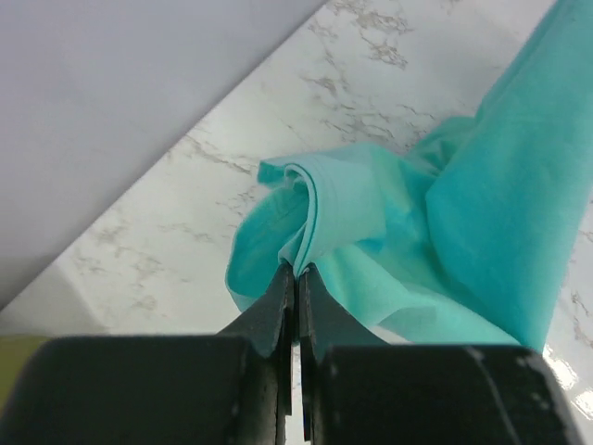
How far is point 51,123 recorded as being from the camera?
1.077 ft

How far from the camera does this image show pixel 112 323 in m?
0.449

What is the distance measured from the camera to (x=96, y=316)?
0.454 metres

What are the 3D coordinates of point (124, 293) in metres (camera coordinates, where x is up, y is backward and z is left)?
(-0.087, -0.452, 0.222)

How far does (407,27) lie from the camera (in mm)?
447

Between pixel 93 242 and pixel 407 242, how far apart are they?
396 millimetres

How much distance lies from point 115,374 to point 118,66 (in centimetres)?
37.1

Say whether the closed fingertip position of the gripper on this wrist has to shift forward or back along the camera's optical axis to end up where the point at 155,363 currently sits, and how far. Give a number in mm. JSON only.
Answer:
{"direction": "back", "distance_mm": 117}

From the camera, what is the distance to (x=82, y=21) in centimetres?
28.0

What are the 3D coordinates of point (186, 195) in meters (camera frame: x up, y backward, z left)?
(0.036, -0.458, 0.145)

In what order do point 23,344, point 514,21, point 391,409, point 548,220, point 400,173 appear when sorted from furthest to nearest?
point 514,21 > point 23,344 > point 400,173 > point 548,220 > point 391,409

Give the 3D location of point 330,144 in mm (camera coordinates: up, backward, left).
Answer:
(96, -440, -34)

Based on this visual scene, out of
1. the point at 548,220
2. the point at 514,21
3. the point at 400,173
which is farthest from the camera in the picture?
the point at 514,21

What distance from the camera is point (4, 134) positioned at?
12.01 inches

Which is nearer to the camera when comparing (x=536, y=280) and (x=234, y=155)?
(x=536, y=280)

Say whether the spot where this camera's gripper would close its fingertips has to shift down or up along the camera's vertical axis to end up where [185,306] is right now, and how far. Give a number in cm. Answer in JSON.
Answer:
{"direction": "down", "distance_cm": 8.1}

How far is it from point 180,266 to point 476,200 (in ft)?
1.117

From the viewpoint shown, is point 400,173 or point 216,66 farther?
point 216,66

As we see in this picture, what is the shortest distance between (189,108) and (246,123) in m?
0.072

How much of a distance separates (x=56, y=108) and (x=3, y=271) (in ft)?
0.788

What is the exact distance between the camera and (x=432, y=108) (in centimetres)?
42.8

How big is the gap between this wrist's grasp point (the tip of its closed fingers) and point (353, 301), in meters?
0.051

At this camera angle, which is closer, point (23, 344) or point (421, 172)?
point (421, 172)

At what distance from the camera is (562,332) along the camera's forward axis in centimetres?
37.6

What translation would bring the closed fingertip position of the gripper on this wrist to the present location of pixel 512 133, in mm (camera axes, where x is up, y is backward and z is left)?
(75, -75, -133)

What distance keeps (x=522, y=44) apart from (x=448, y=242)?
303 millimetres

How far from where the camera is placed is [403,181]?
13.23 inches
